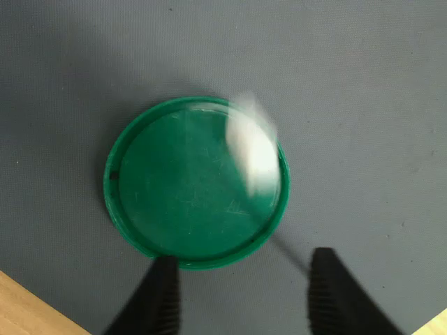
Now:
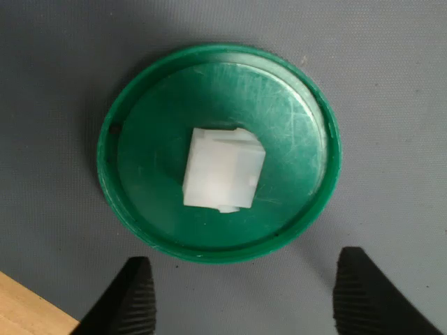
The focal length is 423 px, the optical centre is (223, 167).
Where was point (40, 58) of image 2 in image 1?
[60, 117]
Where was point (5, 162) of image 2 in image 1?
[34, 198]
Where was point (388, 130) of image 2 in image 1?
[324, 151]
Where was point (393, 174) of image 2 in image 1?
[335, 186]
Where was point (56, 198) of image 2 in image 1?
[73, 224]
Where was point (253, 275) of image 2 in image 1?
[235, 281]
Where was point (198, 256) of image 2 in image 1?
[188, 264]
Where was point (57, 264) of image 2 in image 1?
[74, 282]
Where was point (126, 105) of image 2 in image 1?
[123, 145]
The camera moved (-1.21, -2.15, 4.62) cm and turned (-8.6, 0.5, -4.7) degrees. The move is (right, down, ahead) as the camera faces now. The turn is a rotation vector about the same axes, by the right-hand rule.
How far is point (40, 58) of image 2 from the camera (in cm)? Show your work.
Same point in image 1: (60, 117)
Lens distortion: small
Without the rotation = (60, 117) rotated by (8.6, -0.5, 4.7) degrees = (58, 37)
Parallax in y = 37 − 58 = -21 px
Pixels from centre = 37 − 167 = -130 px
Depth = (focal length × move down − pixels from centre × move ahead) / parallax = (423 × (-2.15) − (-130) × 4.62) / (-21) = (-909.45 − (-600.6)) / (-21) = -308.85 / (-21) = 14.7 cm
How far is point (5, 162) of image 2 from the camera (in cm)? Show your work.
Same point in image 1: (34, 198)
Lens distortion: small
Without the rotation = (34, 198) rotated by (8.6, -0.5, 4.7) degrees = (30, 119)
Parallax in y = 119 − 162 = -43 px
Pixels from centre = 119 − 167 = -48 px
Depth = (focal length × move down − pixels from centre × move ahead) / parallax = (423 × (-2.15) − (-48) × 4.62) / (-43) = (-909.45 − (-221.76)) / (-43) = -687.69 / (-43) = 16.0 cm
